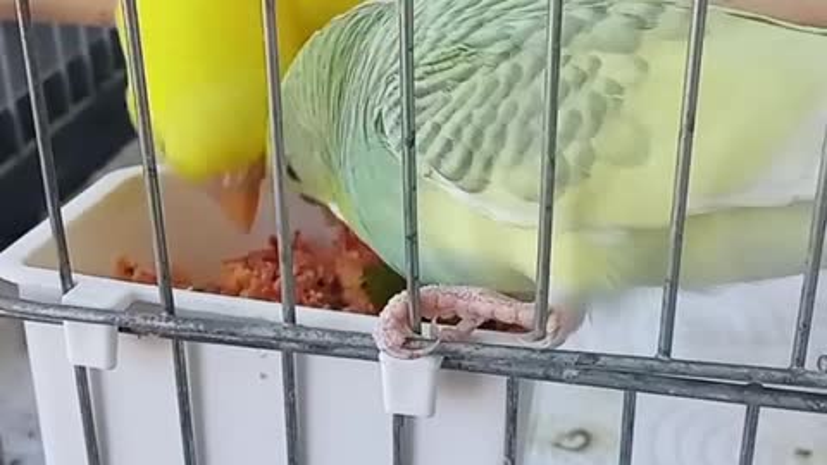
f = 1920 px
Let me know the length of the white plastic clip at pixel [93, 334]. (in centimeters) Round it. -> I make the white plastic clip at pixel [93, 334] about 1 cm.
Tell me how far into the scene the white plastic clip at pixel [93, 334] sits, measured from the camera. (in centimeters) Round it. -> Roughly 26 cm.
